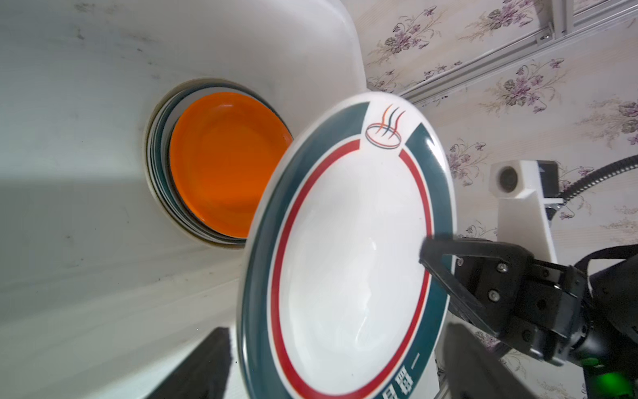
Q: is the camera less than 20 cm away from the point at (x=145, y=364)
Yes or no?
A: no
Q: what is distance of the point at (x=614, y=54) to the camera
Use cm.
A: 49.6
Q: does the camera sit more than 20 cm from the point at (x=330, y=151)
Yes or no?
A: no
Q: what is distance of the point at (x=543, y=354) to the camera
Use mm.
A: 174
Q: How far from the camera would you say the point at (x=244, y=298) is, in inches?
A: 4.5
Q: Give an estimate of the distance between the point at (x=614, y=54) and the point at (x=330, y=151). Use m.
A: 0.736
